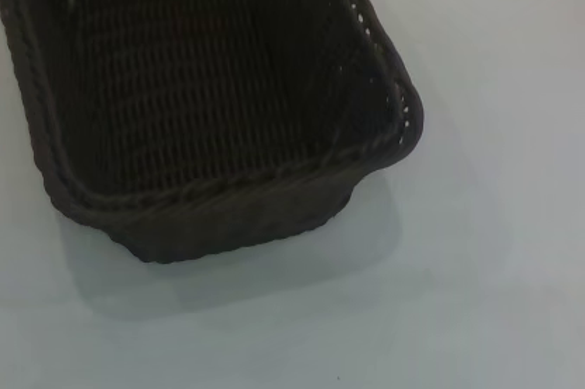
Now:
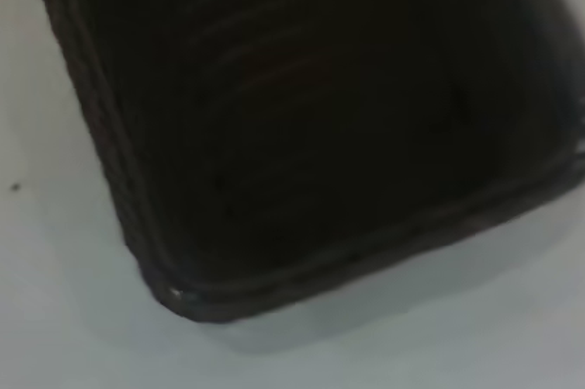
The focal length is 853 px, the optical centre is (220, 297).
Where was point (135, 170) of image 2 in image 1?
[51, 116]
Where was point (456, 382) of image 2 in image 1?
[295, 357]
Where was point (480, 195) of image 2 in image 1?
[322, 158]
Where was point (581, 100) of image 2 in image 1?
[399, 104]
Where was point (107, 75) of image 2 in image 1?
[38, 55]
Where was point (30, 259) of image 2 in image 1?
out of view
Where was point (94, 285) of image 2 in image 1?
out of view
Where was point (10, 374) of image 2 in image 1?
out of view
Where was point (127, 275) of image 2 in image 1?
[19, 250]
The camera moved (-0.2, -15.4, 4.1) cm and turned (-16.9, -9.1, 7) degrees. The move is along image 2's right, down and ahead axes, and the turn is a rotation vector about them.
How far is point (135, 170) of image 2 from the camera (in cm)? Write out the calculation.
Match in image 1: (51, 116)
Lens distortion: small
Without the rotation = (51, 116) rotated by (16.9, 9.1, -7) degrees = (139, -149)
Disparity in y = -149 − 170 = -319 px
Pixels from centre = -149 − 297 = -446 px
Depth = (focal length × move down − pixels from centre × move ahead) ÷ disparity = (853 × (-15.4) − (-446) × 4.1) ÷ (-319) = (-13136.2 − (-1828.6)) ÷ (-319) = -11307.6 ÷ (-319) = 35.4 cm
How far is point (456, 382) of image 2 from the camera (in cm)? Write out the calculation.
Match in image 1: (295, 357)
Lens distortion: small
Without the rotation = (295, 357) rotated by (16.9, 9.1, -7) degrees = (430, 81)
Disparity in y = 81 − 382 = -301 px
Pixels from centre = 81 − 297 = -216 px
Depth = (focal length × move down − pixels from centre × move ahead) ÷ disparity = (853 × (-15.4) − (-216) × 4.1) ÷ (-301) = (-13136.2 − (-885.6)) ÷ (-301) = -12250.6 ÷ (-301) = 40.7 cm
